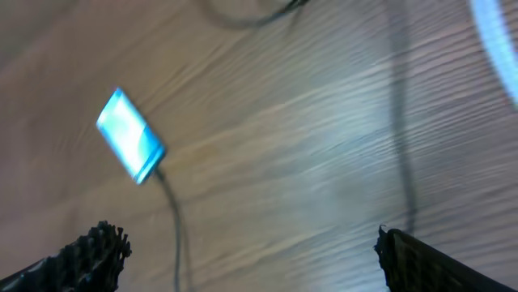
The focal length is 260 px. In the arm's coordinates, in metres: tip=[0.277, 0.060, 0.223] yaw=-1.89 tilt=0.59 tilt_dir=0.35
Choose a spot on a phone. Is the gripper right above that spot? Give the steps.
Phone: at (135, 144)
Where the gripper would land: (333, 179)
Error right in the image ≈ -0.315 m
Error up in the image ≈ 0.043 m
Image right, in the arm's axes = (cos(yaw), sin(yaw)) = (cos(-1.89), sin(-1.89)) = (-0.314, -0.949)
Image up, in the arm's axes = (-sin(yaw), cos(yaw)) = (0.949, -0.314)
Move = error right × image right + error up × image up = -0.315 × (-0.314, -0.949) + 0.043 × (0.949, -0.314) = (0.140, 0.285) m
New position = tip + move = (0.277, 0.060) + (0.140, 0.285) = (0.417, 0.345) m
Distance to move = √(0.140² + 0.285²) = 0.318 m
Lined up (within 0.02 m)? 0.318 ≥ 0.02, so no
